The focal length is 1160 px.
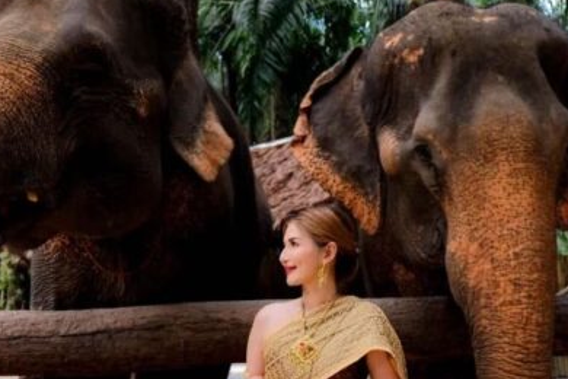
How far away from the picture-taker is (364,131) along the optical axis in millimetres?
4435

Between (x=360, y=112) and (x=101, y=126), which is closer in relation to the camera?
(x=101, y=126)

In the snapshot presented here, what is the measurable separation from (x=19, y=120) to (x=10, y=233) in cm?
50

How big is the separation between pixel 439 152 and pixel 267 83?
21.2 m

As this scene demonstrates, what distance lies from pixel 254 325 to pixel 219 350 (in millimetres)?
591

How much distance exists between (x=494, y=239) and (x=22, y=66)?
1508 mm

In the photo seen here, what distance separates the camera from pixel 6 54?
343 cm

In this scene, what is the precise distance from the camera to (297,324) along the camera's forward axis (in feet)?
10.2

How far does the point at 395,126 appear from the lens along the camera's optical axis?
424 centimetres

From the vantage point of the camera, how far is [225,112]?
486cm

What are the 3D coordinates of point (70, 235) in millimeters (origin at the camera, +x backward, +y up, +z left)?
(-4011, -158, 738)

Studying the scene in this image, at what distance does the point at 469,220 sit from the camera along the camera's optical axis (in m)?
3.63

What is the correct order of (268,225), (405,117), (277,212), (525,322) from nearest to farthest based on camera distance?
(525,322) < (405,117) < (268,225) < (277,212)

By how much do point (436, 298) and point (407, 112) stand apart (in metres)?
0.75

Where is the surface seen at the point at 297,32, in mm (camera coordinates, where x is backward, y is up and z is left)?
(-25455, 3463, -306)

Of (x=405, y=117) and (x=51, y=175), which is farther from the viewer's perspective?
(x=405, y=117)

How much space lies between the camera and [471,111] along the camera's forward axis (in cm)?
386

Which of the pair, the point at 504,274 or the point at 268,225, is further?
the point at 268,225

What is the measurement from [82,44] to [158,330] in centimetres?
94

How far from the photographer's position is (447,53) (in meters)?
4.12

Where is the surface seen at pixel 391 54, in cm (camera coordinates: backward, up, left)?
(-437, 51, -41)

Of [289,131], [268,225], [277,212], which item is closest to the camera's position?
[268,225]

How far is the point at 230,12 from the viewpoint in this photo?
2646 cm
